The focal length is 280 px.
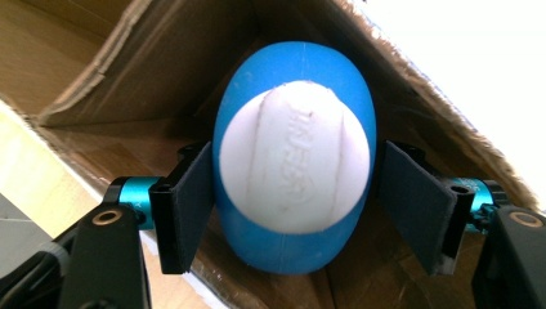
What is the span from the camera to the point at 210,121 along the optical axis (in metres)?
0.254

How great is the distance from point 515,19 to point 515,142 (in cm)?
10.0

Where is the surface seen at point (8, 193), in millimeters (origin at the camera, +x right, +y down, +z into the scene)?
(-270, 40, 283)

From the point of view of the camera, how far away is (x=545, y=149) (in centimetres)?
23.9

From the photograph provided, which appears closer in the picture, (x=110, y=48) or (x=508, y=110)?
(x=110, y=48)

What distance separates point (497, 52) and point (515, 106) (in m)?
0.048

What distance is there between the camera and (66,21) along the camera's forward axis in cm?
19.2

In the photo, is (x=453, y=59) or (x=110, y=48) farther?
(x=453, y=59)

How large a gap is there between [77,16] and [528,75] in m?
0.355

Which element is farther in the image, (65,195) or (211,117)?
(65,195)

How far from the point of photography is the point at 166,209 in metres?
0.070

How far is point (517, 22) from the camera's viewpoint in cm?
22.6

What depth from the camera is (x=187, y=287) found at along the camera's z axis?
27.8 cm

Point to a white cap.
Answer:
(295, 160)

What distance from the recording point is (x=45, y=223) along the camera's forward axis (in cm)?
28.3

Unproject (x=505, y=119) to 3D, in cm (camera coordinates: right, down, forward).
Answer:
(19.8, -3.0, 23.7)

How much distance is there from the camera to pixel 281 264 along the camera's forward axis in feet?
0.326

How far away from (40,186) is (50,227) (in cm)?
4.3
